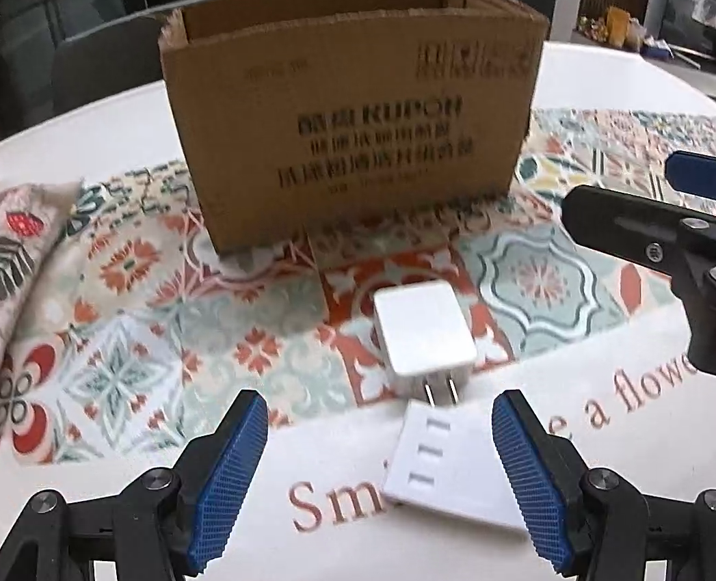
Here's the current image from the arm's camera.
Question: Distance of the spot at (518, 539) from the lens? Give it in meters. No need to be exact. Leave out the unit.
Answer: 0.16

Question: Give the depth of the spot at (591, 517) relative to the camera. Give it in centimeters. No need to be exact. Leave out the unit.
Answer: 6

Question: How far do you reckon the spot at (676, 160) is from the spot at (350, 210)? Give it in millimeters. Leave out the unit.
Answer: 203

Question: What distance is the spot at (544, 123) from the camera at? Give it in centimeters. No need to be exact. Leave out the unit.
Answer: 41

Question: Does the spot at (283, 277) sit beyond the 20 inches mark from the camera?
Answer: no

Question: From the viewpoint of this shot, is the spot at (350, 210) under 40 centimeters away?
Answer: yes

